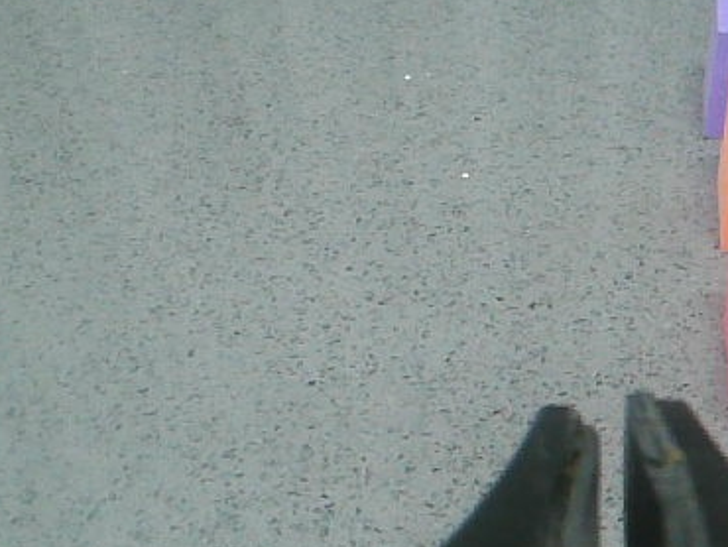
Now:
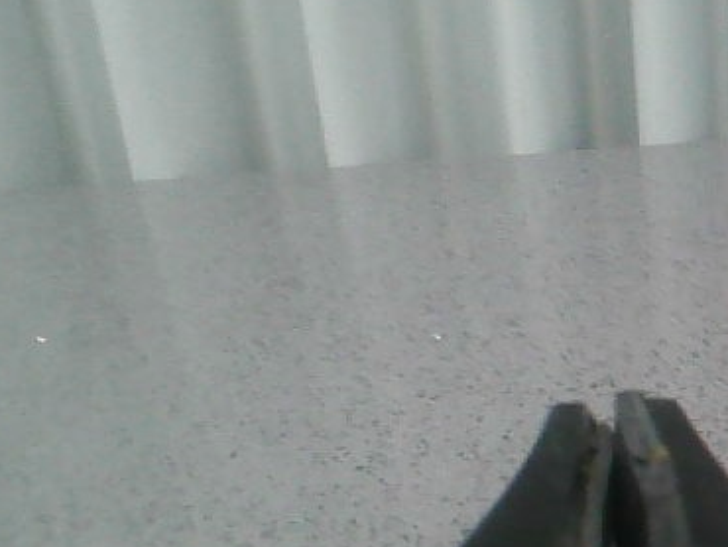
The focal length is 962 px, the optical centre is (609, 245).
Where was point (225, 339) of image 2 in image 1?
[172, 195]
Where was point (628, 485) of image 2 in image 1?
on the gripper
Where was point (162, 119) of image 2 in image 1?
out of view
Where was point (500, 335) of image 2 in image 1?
[446, 227]
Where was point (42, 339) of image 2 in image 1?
out of view
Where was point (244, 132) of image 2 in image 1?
out of view
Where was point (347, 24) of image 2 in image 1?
out of view
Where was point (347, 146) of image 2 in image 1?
out of view
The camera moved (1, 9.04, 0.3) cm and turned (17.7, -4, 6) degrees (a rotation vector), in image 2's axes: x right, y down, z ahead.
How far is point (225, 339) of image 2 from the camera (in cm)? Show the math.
Same point in image 1: (172, 195)
Lens distortion: small
With the camera's turn undone = (172, 195) rotated by (-17.7, 4, -6) degrees = (249, 538)
Shift in y = 538 - 339 = 199 px
Pixels from centre = 538 - 245 = 293 px
Depth = (focal length * move down - pixels from centre * move ahead) / shift = (962 * 9.04 - 293 * 0.3) / 199 = (8696.48 - 87.9) / 199 = 8608.58 / 199 = 43.3 cm
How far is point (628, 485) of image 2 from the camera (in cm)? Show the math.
Same point in image 1: it moves with the camera, so can't triangulate
Depth ~ 10.1 cm
